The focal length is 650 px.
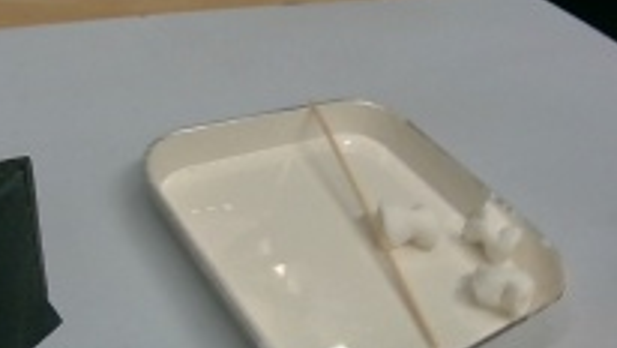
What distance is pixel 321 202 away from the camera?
30.5 centimetres

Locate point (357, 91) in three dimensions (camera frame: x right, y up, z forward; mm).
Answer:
(30, 51, 399)

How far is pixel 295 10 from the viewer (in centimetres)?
46.6

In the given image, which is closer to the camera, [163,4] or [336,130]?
[336,130]

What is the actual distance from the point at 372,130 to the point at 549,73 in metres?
0.211

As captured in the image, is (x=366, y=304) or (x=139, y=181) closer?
(x=366, y=304)

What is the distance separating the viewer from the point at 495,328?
0.271 meters

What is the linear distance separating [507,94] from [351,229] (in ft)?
0.676

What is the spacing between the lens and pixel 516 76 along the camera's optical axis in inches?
18.58

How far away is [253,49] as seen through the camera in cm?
40.6

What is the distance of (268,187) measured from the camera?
11.96 inches

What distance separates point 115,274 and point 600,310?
0.215 m

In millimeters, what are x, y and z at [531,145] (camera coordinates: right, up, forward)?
(137, 18, 400)

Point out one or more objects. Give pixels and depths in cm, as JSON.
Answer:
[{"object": "thin wooden stick", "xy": [372, 220], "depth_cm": 30.4}]

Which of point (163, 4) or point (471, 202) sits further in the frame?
point (163, 4)

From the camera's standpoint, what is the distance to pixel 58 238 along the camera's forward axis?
251 millimetres

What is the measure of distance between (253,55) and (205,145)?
11.6cm

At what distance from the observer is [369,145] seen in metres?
0.350
